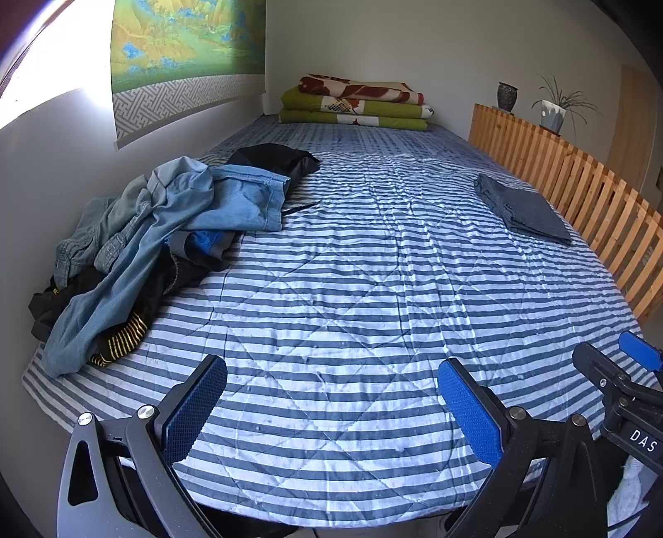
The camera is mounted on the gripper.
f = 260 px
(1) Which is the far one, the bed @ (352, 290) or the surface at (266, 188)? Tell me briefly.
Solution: The surface at (266, 188), it's more distant.
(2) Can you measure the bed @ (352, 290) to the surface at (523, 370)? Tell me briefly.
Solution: My estimate is 10.6 inches.
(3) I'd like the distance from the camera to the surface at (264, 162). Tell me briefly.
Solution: 21.1 inches.
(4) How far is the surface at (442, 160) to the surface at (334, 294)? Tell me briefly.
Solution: That's roughly 29.5 inches.
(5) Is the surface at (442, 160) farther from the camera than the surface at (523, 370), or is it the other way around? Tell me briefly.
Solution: The surface at (442, 160) is deeper.
